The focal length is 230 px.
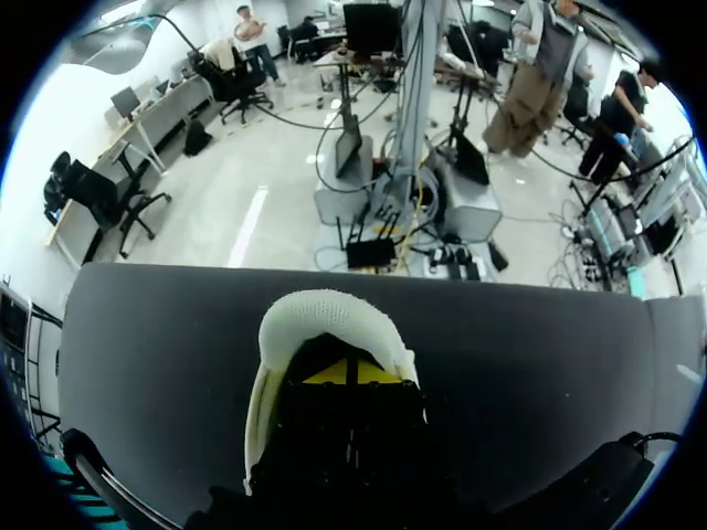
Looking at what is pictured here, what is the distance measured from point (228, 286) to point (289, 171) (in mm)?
1439

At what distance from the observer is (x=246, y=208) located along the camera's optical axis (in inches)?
51.23

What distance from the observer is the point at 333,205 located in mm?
901

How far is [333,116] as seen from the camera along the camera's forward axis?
1.800 metres

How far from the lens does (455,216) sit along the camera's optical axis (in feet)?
2.794

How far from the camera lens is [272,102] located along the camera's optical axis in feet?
6.832

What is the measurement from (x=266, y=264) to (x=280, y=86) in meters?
3.144

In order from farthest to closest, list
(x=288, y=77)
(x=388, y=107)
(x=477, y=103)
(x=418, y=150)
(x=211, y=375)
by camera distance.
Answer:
(x=288, y=77)
(x=477, y=103)
(x=388, y=107)
(x=418, y=150)
(x=211, y=375)

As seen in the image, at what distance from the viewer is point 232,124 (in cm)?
199.3

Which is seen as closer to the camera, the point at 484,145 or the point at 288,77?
the point at 484,145

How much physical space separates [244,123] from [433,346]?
107.69 inches

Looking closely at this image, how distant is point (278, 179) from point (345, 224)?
738mm

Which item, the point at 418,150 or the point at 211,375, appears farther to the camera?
the point at 418,150

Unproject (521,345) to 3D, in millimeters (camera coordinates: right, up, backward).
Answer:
(148, -66, -161)

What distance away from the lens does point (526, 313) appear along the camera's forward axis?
0.570 ft

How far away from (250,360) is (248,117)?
111.05 inches

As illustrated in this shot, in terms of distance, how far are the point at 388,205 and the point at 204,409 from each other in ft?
3.309

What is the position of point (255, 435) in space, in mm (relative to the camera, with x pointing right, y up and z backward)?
(-44, -74, -79)

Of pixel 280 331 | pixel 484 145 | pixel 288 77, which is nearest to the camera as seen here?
pixel 280 331

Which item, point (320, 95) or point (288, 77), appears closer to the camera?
point (320, 95)

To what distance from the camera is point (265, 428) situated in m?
0.081

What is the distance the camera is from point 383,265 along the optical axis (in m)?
0.922

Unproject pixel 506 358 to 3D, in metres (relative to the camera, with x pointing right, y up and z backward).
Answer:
(0.128, -0.074, -0.157)
